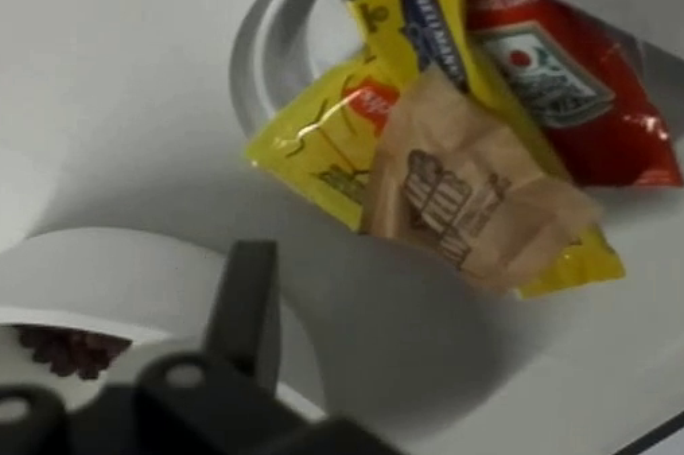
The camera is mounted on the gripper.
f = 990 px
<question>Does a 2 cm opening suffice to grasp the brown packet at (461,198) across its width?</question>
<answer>No</answer>
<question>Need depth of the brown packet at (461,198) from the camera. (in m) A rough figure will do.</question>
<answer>0.22</answer>
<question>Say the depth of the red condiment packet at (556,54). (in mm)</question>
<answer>207</answer>
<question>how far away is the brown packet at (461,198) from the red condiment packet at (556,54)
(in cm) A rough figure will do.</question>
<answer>4</answer>
